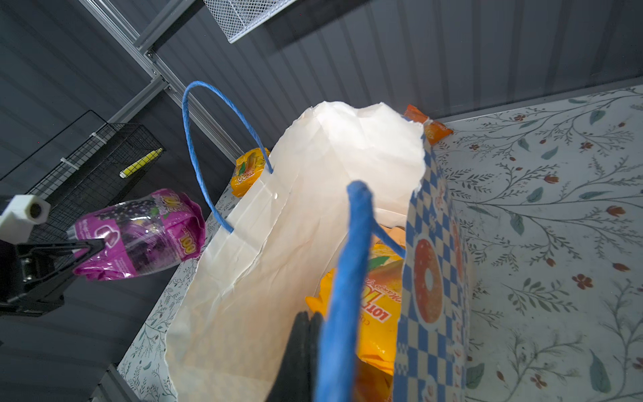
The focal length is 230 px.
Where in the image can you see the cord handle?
[347,278]

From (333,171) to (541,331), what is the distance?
0.993ft

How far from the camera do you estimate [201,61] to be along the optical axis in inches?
26.35

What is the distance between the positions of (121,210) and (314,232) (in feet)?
0.92

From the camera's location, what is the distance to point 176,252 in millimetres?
322

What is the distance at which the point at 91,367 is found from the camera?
59.9 centimetres

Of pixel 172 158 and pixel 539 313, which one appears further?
pixel 172 158

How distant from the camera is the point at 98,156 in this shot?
608 mm

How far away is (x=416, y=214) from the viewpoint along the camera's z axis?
0.425 ft

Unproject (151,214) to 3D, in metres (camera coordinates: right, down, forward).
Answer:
(-0.224, 0.024, 0.319)

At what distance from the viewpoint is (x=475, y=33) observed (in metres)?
0.41

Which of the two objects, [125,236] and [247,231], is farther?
[125,236]

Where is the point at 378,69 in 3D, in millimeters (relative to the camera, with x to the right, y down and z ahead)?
(159, -273, 521)

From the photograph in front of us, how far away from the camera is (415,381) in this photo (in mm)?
103

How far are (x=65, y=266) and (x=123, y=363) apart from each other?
51.0 centimetres

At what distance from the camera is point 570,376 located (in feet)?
0.78

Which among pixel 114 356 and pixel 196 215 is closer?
pixel 196 215

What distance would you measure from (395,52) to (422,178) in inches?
17.78
